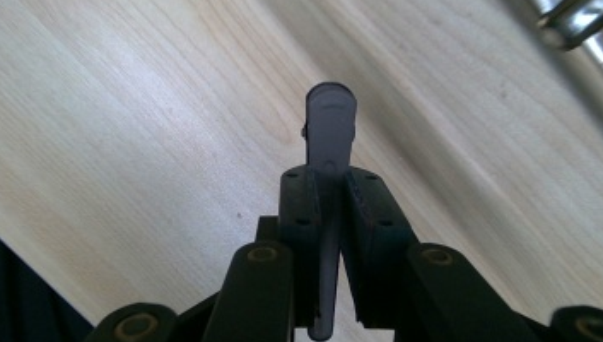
Would you say the spot at (403, 72) lies more than 20 centimetres from where the camera is?
no
Can you tell how far the spot at (304, 81) is from the camera? Report lengths in centimetres. Tell me briefly.
Looks like 16.0 centimetres.
the depth at the spot at (14, 243)? Report lengths in centimetres. Answer in a sentence.
It's about 17.6 centimetres away.
depth from camera for the spot at (351, 305)
Report lengths in centimetres. Tell me briefly.
17.2 centimetres or so.
